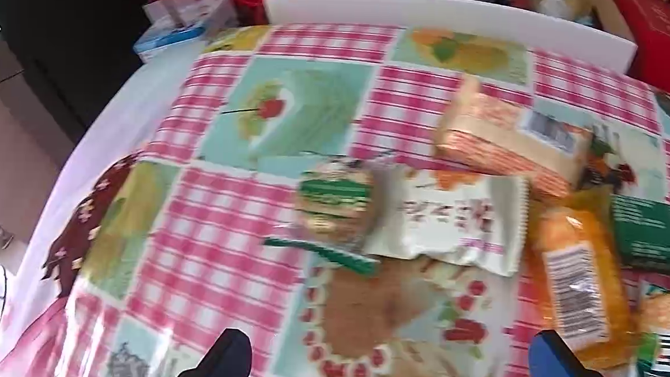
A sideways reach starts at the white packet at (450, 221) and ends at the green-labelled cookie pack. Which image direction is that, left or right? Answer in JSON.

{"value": "left"}

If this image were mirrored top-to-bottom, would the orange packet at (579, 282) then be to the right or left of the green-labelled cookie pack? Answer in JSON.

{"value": "right"}

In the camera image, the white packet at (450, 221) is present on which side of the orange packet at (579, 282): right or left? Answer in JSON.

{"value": "left"}

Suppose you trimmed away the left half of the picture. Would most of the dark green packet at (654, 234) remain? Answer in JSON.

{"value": "yes"}

